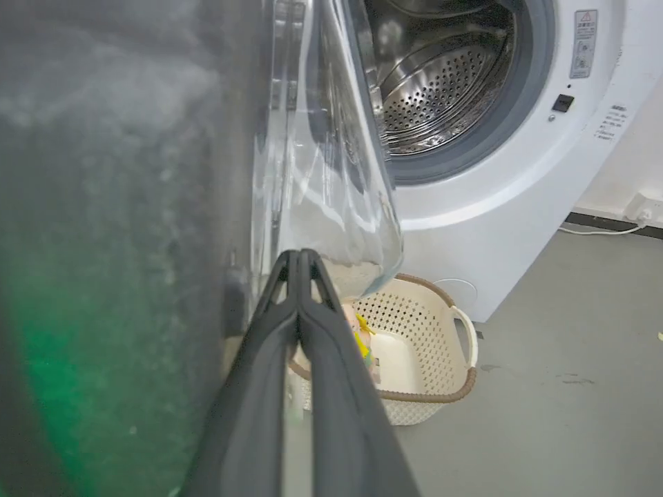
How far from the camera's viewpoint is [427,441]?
0.574 meters

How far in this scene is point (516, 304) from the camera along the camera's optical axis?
87.0cm

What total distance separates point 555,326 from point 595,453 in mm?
294

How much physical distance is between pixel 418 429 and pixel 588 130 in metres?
0.529

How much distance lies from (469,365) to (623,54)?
45.0cm

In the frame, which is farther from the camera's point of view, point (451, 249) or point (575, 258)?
point (575, 258)

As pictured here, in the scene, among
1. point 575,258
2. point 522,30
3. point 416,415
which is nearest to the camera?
point 522,30

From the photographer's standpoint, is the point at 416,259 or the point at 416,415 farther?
the point at 416,259

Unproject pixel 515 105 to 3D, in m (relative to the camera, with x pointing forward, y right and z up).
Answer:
(0.478, 0.257, 0.201)

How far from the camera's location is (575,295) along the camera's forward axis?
93.4 centimetres

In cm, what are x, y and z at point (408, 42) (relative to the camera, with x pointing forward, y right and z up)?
(74.6, 17.1, 46.1)

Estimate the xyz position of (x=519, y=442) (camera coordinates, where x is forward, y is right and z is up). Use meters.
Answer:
(0.601, 0.326, -0.338)

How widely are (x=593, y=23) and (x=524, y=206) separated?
0.842 feet

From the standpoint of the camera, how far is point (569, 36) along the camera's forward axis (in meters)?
0.417

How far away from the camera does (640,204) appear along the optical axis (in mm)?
1133

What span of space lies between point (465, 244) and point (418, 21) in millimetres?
493

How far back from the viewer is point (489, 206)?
0.565m

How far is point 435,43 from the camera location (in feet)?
2.425

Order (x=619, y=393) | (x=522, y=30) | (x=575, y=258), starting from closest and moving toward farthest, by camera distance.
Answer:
1. (x=522, y=30)
2. (x=619, y=393)
3. (x=575, y=258)

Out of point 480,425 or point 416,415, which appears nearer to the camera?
point 416,415

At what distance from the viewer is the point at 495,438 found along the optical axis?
0.600 m

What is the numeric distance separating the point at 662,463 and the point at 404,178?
69.9 centimetres

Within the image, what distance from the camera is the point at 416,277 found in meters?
0.670
